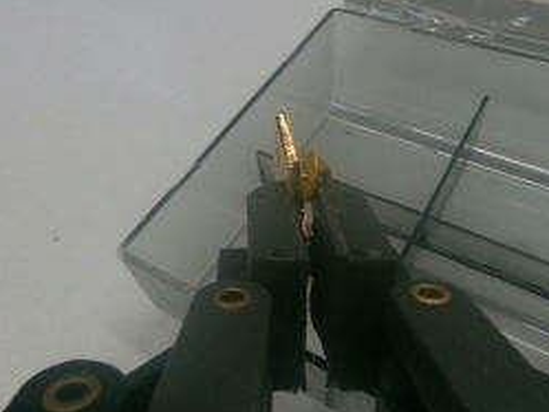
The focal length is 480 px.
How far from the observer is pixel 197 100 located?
0.741 ft

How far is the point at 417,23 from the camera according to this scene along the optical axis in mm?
169

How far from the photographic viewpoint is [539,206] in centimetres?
17.2

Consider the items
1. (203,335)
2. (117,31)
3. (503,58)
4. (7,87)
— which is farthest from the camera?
(117,31)

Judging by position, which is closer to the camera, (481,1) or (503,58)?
(503,58)

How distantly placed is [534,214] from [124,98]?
18.3 centimetres

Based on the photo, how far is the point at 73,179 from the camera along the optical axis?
0.20 m

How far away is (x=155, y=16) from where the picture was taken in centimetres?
27.3

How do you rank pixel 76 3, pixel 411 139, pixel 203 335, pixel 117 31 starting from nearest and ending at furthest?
pixel 203 335
pixel 411 139
pixel 117 31
pixel 76 3

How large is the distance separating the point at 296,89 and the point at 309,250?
0.305 ft

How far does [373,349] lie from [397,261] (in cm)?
1.6

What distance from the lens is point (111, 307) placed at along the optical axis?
0.16 meters

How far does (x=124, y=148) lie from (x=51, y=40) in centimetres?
10.7

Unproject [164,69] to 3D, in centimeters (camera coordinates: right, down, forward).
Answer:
(-5.5, -6.8, 24.2)

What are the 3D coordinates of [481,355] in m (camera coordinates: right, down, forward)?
(0.026, 0.019, 0.060)

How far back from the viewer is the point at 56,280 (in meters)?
0.17

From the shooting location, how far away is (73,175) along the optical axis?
20.3 cm

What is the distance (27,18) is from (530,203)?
28.6cm

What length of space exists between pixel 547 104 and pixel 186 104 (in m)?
0.15

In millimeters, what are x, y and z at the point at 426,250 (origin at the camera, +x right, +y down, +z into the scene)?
(49, 14, 156)

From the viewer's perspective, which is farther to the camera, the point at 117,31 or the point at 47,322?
the point at 117,31

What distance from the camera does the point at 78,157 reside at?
210 mm

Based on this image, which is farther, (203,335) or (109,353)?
(109,353)
